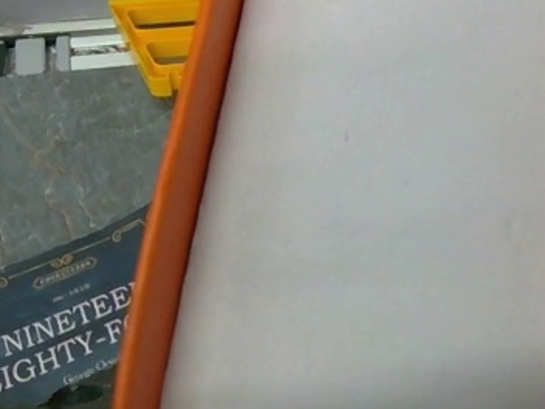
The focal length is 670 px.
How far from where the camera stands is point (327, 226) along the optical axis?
0.075 meters

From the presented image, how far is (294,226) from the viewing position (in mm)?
76

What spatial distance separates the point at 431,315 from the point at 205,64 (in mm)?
40

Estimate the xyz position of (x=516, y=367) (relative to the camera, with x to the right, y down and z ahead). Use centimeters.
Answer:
(2.6, 1.7, 6.8)

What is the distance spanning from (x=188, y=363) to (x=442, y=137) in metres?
0.038

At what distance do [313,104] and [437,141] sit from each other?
0.015 meters

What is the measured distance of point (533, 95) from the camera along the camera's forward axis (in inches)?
2.93

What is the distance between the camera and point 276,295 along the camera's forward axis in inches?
2.96

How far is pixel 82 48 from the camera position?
0.560m

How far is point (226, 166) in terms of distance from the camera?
8.1cm

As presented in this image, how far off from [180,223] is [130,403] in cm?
2.0

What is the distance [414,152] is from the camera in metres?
0.075

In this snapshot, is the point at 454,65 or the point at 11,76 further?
the point at 11,76

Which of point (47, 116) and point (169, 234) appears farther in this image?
point (47, 116)

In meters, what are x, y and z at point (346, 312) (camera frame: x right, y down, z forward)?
(0.008, 0.012, 0.072)

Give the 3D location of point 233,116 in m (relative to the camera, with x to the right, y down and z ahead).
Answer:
(-0.004, -0.011, 0.082)

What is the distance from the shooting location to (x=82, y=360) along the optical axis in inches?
4.12

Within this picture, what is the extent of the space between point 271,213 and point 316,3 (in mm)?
27

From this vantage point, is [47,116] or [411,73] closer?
[411,73]

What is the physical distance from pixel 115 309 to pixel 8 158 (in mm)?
415

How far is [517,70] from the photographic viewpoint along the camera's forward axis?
0.075 m
